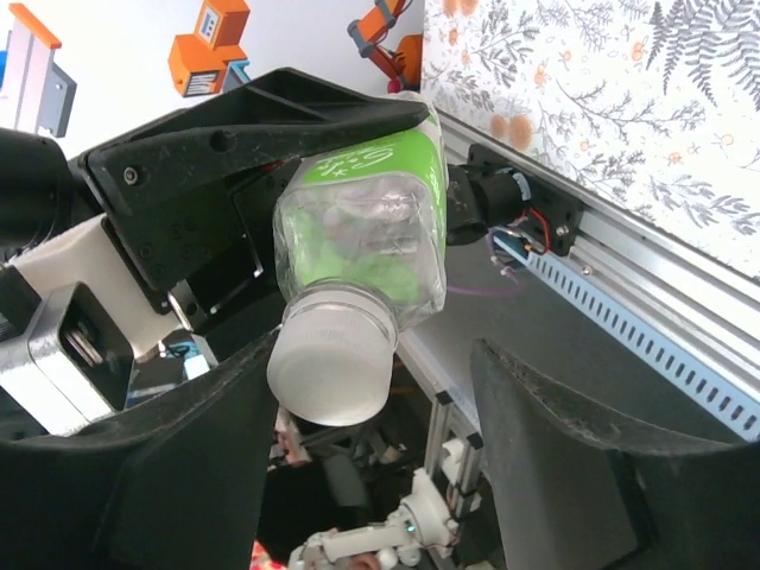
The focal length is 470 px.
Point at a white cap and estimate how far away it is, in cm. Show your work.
Location: (330, 372)
Opposite edges: (317, 423), (350, 289)
Span in pixels = sqrt((350 - 317)^2 + (423 - 289)^2) = 138 px
Physical span: about 3.6 cm
Depth = focal length * physical span / span in pixels = 470 * 3.6 / 138 = 12.3 cm
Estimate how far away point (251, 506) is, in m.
0.114
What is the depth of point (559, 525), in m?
0.076
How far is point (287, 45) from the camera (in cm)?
66.2
